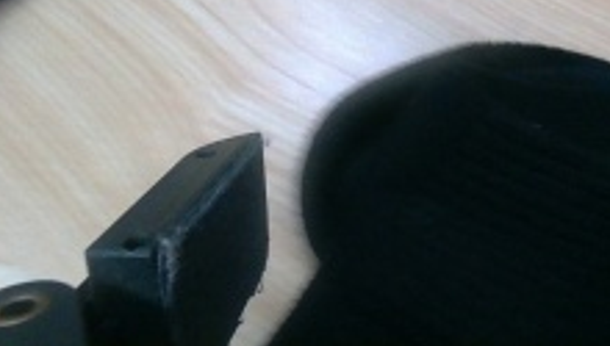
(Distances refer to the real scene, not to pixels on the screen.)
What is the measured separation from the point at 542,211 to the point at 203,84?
0.093 metres

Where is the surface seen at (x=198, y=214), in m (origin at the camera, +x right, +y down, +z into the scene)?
(-0.013, 0.005, 0.078)

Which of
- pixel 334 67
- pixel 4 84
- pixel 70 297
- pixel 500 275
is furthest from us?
pixel 4 84

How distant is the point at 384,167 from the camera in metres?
0.112

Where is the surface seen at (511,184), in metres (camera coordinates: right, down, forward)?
(0.035, 0.002, 0.099)

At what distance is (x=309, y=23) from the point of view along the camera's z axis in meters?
0.158

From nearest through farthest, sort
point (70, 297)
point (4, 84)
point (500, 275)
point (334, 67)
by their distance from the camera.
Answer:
point (70, 297)
point (500, 275)
point (334, 67)
point (4, 84)

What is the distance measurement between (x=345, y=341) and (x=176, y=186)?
0.036 metres

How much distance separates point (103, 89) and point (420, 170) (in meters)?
0.092

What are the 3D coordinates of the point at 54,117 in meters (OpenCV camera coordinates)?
(-0.061, -0.014, 0.163)

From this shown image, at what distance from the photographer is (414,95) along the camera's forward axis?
11.8cm

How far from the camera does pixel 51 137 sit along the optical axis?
16.1 cm

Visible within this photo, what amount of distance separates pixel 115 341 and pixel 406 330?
0.043m

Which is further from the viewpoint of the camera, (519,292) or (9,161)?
(9,161)

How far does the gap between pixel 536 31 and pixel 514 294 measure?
0.255 feet

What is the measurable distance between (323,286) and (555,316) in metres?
0.038

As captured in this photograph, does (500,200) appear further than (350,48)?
No

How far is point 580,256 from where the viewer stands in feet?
0.299

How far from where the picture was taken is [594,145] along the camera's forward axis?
9.6 cm

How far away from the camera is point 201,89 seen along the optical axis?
0.156m

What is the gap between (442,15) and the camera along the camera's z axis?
5.90 inches

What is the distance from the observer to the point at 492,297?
0.305ft
